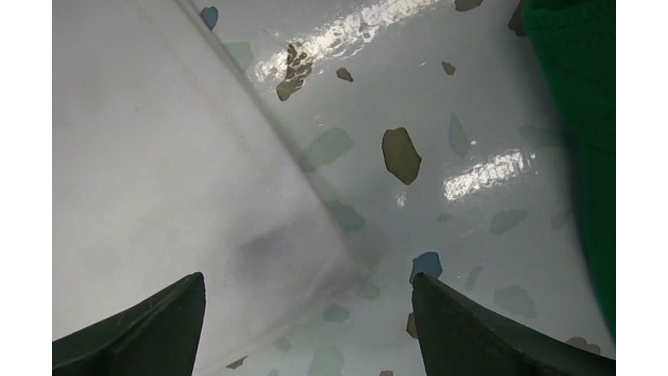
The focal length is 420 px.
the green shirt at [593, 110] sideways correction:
Right 0.082 m
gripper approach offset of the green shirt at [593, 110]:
0.022 m
